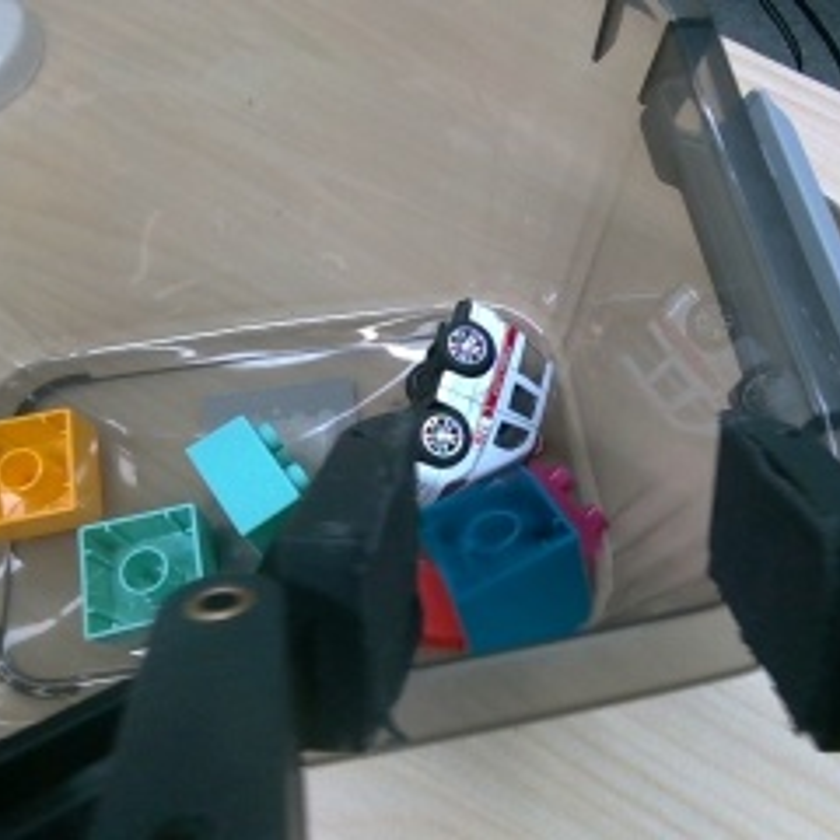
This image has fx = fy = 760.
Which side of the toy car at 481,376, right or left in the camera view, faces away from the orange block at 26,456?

Right

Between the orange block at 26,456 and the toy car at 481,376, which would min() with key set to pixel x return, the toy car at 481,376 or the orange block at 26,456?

The orange block

